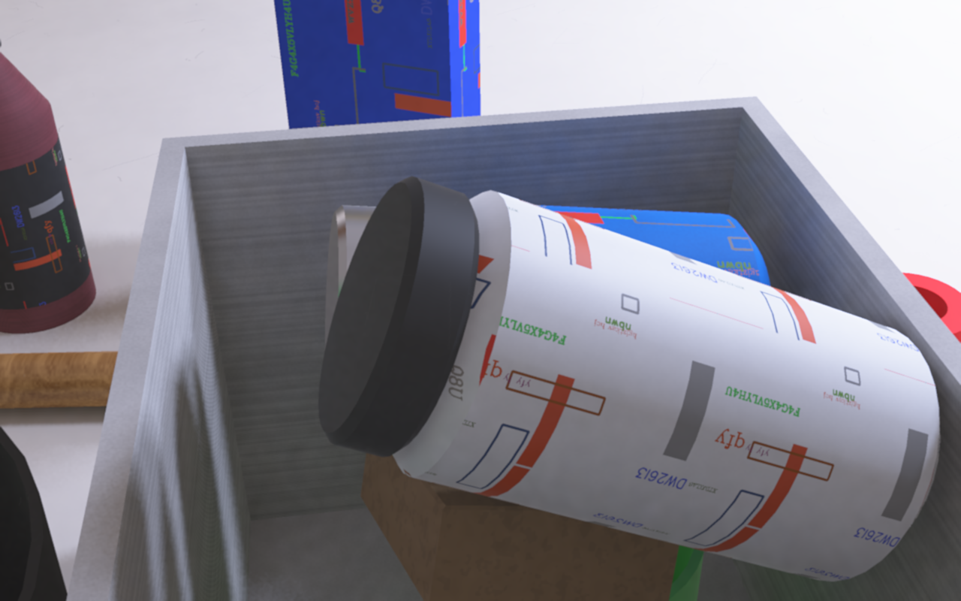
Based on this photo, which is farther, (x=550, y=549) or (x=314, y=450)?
(x=314, y=450)

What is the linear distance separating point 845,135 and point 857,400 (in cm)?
53.3

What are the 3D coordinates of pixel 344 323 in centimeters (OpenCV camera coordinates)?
(-3.1, 0.5, 25.6)

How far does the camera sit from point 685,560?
1.163 ft

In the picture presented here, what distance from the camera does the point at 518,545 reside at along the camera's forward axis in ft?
0.912

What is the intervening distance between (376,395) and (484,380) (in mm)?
21

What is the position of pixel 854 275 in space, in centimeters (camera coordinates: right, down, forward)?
(10.2, -0.7, 30.7)

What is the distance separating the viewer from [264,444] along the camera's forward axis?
17.08 inches

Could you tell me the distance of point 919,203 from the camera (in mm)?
666

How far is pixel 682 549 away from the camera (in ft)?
1.169

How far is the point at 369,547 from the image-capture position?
0.442 m

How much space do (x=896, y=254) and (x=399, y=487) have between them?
1.350 feet

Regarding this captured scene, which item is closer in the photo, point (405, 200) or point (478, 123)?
point (405, 200)

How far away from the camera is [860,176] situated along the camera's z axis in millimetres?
694

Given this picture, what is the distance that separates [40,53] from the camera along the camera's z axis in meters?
0.873

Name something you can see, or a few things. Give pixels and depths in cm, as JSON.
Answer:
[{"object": "jar", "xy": [625, 385], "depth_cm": 22.8}]

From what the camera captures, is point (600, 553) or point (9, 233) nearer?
point (600, 553)

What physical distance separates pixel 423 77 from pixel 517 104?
0.267 meters
